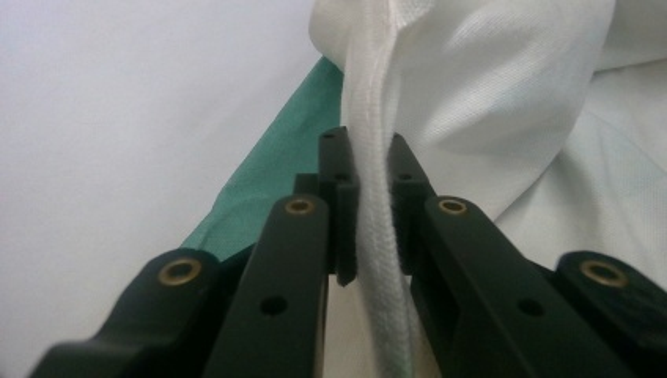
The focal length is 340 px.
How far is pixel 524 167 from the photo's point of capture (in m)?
0.161

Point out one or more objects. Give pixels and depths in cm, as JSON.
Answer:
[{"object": "thick white woven strap", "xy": [378, 260], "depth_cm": 8.1}]

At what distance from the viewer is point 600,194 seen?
168 millimetres

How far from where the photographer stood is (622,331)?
0.050 m

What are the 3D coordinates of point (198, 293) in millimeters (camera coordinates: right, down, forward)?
(-22, 17, 57)

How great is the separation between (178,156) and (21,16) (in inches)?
5.98

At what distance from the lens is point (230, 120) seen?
190 mm

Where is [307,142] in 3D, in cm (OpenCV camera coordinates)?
(-1.3, -2.4, 17.5)

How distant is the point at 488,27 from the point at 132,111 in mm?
180

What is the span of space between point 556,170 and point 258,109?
16.0 centimetres

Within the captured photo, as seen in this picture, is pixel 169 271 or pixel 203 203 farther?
pixel 203 203

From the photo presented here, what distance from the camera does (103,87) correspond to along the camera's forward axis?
0.194 meters

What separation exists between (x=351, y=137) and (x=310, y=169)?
66mm

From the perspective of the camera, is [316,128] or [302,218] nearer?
[302,218]

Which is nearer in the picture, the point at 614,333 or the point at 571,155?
the point at 614,333

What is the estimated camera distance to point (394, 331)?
0.254 feet

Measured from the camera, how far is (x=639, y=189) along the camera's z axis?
6.75 inches

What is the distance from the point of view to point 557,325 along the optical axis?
4.8 cm
